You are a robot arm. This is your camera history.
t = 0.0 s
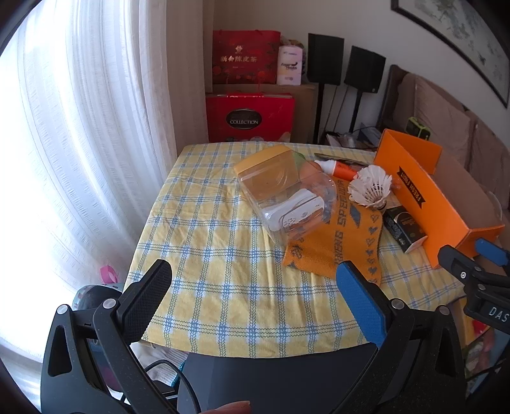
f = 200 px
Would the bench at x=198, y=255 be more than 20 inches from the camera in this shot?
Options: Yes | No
No
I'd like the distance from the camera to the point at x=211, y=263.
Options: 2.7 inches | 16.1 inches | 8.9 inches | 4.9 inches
8.9 inches
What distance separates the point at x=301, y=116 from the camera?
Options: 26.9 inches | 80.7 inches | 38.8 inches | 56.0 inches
26.9 inches
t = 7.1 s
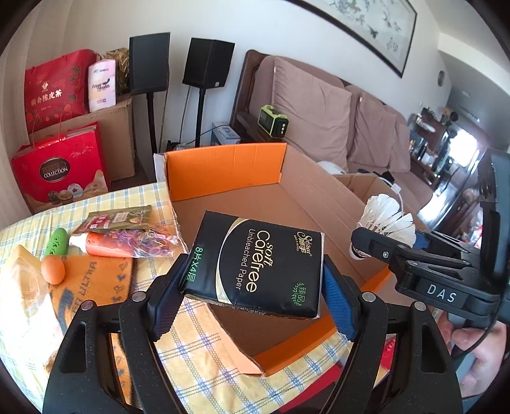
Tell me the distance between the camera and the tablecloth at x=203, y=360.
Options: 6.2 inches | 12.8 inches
6.2 inches
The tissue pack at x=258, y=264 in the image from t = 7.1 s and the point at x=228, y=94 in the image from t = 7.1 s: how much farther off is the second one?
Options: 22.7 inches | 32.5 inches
32.5 inches
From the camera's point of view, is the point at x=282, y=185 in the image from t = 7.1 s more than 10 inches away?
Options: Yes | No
Yes
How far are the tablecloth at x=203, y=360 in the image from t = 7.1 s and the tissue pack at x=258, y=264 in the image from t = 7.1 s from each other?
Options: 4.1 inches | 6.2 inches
6.2 inches
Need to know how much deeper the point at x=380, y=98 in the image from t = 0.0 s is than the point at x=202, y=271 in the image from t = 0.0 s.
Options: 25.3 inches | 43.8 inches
25.3 inches
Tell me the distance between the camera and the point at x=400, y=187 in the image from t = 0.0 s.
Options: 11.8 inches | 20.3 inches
11.8 inches
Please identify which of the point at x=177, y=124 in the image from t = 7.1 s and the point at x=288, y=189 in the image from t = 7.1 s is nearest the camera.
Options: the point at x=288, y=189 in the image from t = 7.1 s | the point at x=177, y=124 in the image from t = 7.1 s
the point at x=288, y=189 in the image from t = 7.1 s
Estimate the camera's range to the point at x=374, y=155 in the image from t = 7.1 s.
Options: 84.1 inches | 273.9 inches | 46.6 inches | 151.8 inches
46.6 inches
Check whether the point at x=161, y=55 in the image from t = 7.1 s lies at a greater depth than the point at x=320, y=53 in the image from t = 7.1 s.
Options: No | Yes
No
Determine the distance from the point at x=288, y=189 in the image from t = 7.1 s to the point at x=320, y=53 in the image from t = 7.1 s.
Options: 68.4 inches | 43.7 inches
43.7 inches
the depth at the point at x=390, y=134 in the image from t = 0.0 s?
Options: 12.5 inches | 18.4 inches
12.5 inches
